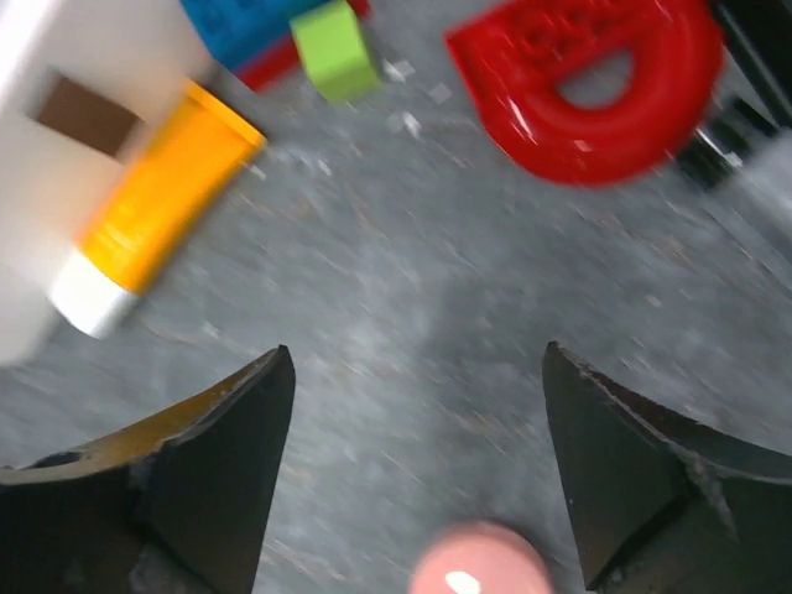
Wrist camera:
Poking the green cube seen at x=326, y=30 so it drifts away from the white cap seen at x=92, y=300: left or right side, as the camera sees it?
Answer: Left
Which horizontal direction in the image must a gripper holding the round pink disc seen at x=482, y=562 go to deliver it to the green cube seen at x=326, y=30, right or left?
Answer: Left
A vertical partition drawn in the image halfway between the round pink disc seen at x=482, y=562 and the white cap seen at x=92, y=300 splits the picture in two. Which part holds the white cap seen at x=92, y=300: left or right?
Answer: Left
